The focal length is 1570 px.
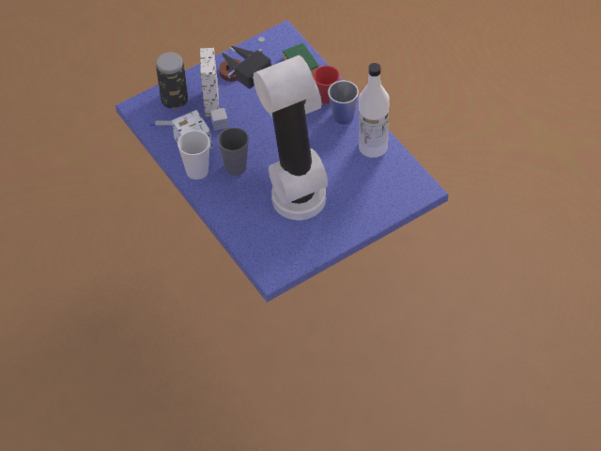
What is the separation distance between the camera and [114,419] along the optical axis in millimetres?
4472

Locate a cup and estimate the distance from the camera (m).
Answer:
[194, 153], 4.018 m

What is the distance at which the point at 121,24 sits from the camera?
539.8 centimetres

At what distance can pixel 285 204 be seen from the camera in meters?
3.914

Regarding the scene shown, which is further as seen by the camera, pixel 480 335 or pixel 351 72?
pixel 351 72

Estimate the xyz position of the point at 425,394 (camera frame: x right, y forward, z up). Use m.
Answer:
(0.359, 4.494, -0.483)

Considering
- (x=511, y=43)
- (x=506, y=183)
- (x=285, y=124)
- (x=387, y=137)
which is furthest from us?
(x=511, y=43)

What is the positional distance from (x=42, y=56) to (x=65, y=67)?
9.5cm

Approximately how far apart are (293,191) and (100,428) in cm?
105.6

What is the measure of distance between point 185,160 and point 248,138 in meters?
0.168

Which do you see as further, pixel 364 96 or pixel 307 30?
pixel 307 30

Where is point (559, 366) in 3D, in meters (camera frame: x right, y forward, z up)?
(0.748, 4.536, -0.409)

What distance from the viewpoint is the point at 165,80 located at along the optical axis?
159.94 inches

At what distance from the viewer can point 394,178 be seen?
13.115 feet

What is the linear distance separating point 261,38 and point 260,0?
46.52 inches

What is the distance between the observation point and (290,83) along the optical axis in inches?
143.28

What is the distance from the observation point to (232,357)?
15.042ft

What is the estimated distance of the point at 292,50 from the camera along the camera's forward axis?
4.236 m
